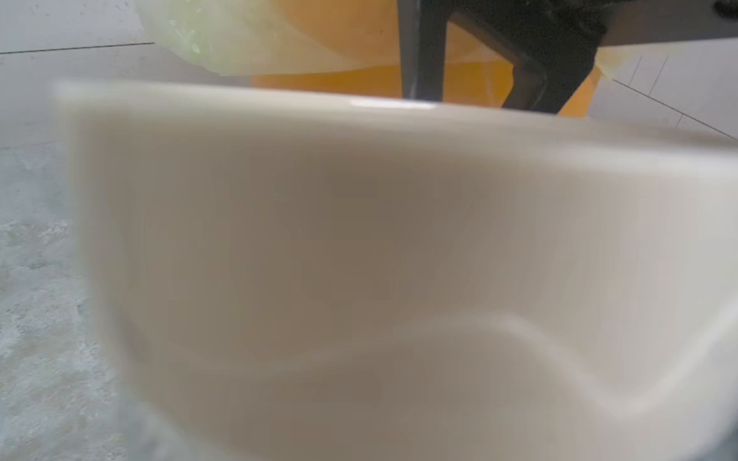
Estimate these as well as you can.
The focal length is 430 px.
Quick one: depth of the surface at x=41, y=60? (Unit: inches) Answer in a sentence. The depth of the surface at x=41, y=60 is 19.2 in.
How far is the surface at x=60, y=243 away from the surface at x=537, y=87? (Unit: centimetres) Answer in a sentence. The actual distance between the surface at x=60, y=243 and the surface at x=537, y=87 is close to 38.5 cm.
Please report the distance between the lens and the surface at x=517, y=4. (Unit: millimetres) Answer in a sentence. The distance from the camera to the surface at x=517, y=4 is 144 mm.
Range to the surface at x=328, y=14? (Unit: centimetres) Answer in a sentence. The camera is separated from the surface at x=328, y=14 by 20.2 cm.
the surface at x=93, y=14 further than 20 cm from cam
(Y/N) Y
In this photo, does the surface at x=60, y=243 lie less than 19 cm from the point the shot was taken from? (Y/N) N
